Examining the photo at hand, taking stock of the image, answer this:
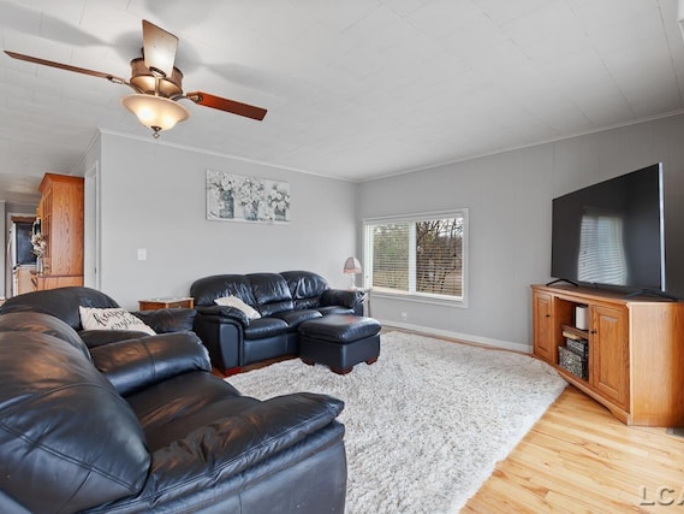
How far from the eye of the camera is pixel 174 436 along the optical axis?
1326mm

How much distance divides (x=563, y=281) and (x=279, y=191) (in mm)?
3706

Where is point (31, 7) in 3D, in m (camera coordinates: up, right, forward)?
(1.29, -1.61, 1.83)

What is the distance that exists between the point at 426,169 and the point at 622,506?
4329mm

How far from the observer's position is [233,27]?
198 centimetres

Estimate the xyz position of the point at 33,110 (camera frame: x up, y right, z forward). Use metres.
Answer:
(1.28, -2.70, 3.08)

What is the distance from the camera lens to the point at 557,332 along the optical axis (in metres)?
3.38

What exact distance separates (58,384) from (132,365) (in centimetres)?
112

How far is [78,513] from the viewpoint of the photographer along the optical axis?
2.49ft

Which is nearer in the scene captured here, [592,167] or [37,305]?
[37,305]

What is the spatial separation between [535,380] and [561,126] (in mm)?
2506

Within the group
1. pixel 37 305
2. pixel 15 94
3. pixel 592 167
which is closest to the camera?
pixel 37 305

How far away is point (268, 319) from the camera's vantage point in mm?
3766

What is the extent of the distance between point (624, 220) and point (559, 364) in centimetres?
142

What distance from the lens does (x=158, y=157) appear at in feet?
13.2

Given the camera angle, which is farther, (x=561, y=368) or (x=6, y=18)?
(x=561, y=368)

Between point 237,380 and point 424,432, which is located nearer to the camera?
point 424,432

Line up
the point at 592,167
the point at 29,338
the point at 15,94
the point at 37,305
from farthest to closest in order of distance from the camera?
1. the point at 592,167
2. the point at 15,94
3. the point at 37,305
4. the point at 29,338

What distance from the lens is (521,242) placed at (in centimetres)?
429

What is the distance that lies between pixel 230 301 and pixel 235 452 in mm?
3142

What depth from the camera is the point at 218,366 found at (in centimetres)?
345

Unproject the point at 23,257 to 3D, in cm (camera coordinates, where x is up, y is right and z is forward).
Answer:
(0, -712, 787)

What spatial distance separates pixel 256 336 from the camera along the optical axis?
355 cm
